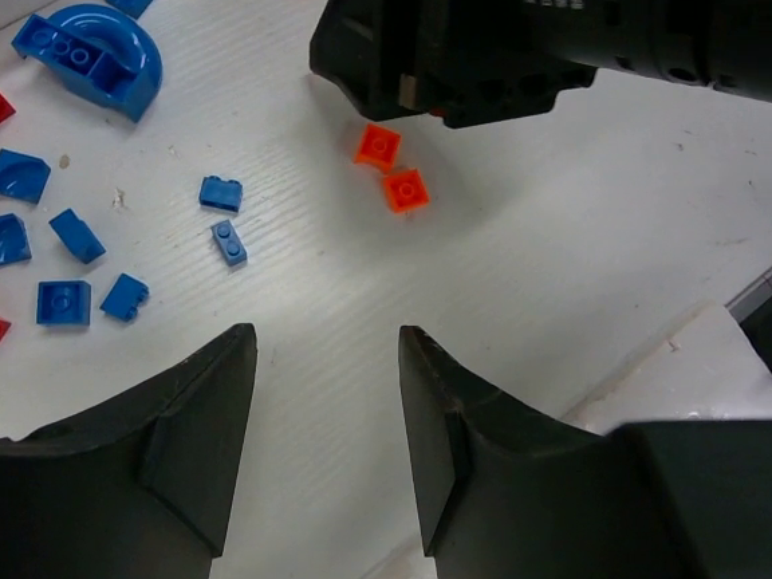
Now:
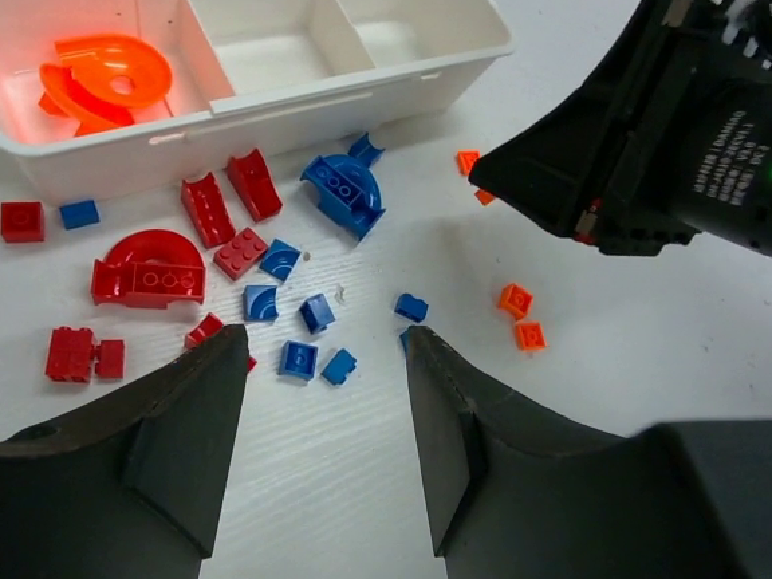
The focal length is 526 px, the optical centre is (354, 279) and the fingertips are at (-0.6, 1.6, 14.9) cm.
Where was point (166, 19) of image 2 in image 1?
out of view
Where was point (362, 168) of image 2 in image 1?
[108, 15]
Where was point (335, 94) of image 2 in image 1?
out of view
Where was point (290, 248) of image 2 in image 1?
[25, 158]
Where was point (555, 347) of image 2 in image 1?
[442, 198]
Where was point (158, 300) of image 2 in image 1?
out of view
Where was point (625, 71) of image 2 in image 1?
out of view
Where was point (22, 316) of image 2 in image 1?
out of view
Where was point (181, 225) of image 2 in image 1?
out of view
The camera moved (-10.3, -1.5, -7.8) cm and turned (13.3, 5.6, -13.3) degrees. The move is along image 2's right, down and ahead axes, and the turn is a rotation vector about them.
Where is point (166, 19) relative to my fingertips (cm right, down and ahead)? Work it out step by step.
Same point in image 1: out of view, so can't triangulate
Depth by eye ≈ 28.3 cm
Right of the camera ≈ -10.2 cm
Down from the camera ≈ -14.2 cm
Offset = (right, down, depth) - fingertips = (-10.2, -14.2, 28.3) - (-0.6, 1.6, 14.9) = (-9.6, -15.8, 13.4) cm
If I closed now, would that point be between the fingertips? no
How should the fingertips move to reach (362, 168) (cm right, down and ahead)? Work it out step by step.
Same point in image 1: (108, 15)
Lens distortion: small
Corrected for the turn = (108, 15) rotated by (-13.3, -5.6, 13.3) degrees = (121, 95)
Shift in x = 121 - 362 = -241 px
Pixels from centre = 121 - 354 = -233 px
Depth = (focal length × move right - pixels from centre × move ahead) / shift = (526 × (-10.3) - (-233) × (-7.8)) / (-241) = (-5417.8 - 1817.4) / (-241) = -7235.2 / (-241) = 30.0 cm
Right of the camera = (x - centre x) × depth / focal length = (362 - 354) × 30.0 / 526 = 0.5 cm
Down from the camera = (y - centre y) × depth / focal length = (168 - 279) × 30.0 / 526 = -6.3 cm
Offset = (right, down, depth) - fingertips = (0.5, -6.3, 30.0) - (-0.6, 1.6, 14.9) = (1.1, -7.9, 15.1) cm
If I closed now, would that point be between the fingertips? no
